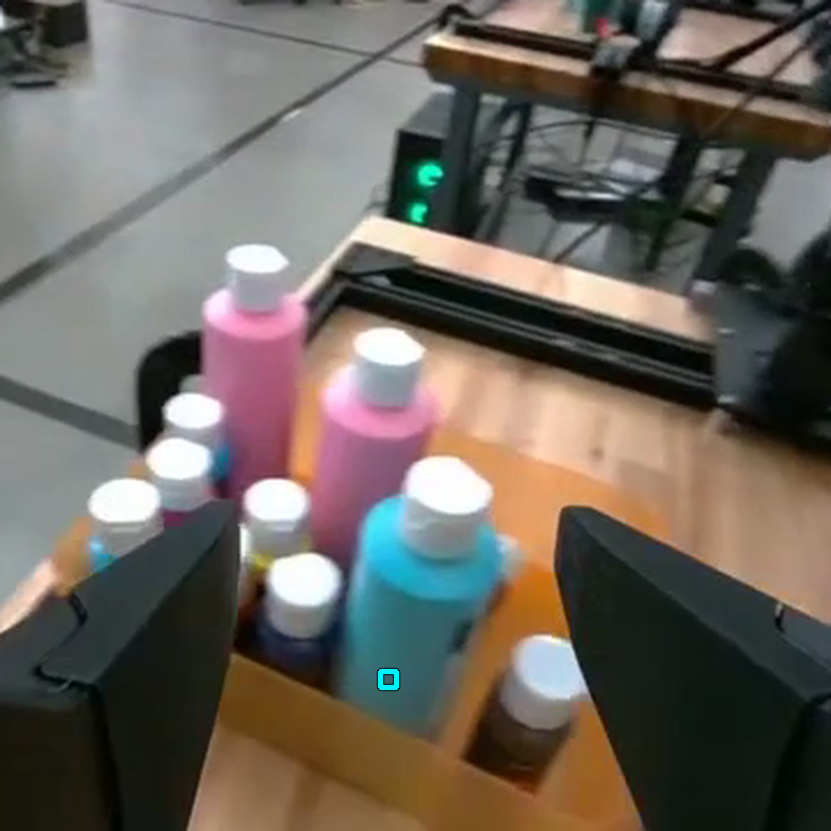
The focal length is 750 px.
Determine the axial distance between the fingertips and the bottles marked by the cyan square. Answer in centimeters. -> 13.0 centimeters
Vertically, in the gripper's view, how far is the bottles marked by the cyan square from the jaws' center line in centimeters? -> down 12.8 centimeters
